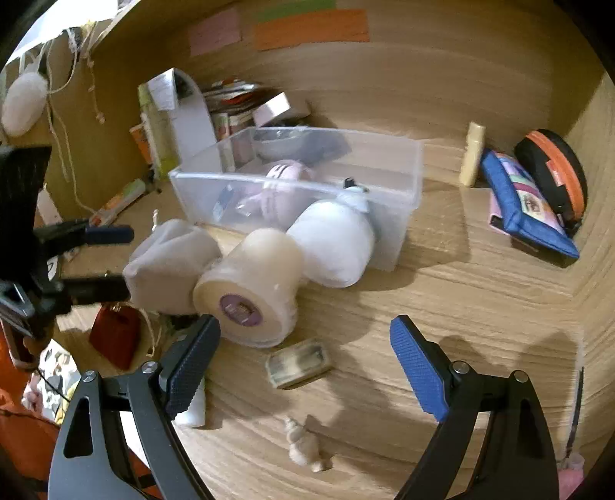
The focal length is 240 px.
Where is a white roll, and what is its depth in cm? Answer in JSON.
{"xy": [334, 246], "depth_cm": 16.4}
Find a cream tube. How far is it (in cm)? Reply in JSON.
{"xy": [472, 153], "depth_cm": 25.5}
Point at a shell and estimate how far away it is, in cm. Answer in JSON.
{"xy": [303, 448], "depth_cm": 9.8}
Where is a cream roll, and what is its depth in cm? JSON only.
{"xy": [253, 292], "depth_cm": 12.7}
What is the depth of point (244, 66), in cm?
34.5
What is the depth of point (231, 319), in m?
0.149
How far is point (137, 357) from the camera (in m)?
0.155
